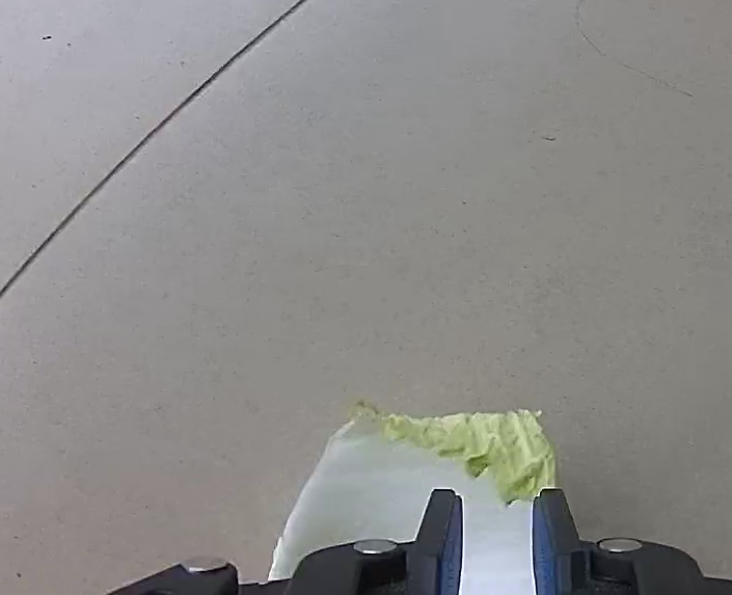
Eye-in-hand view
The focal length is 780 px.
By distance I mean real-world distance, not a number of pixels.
Straight-line distance, the spot at (212, 418) to the spot at (633, 282): 0.14 meters.
The straight-line distance between the spot at (336, 151) and the spot at (217, 508) is 0.12 meters.
Judging by eye, the spot at (633, 282) is 0.25 meters from the camera.
In this image, the depth of the spot at (217, 508) is roughly 0.23 meters.
Along the camera's viewing axis, the spot at (212, 418) is 0.24 meters out.
Along the camera's viewing axis, the spot at (99, 294) is 0.24 meters out.
The segment joining the spot at (163, 539) and the spot at (320, 526) has a length of 0.06 meters.
From the camera's viewpoint, the farther of the spot at (336, 151) and the spot at (320, 526) is the spot at (336, 151).
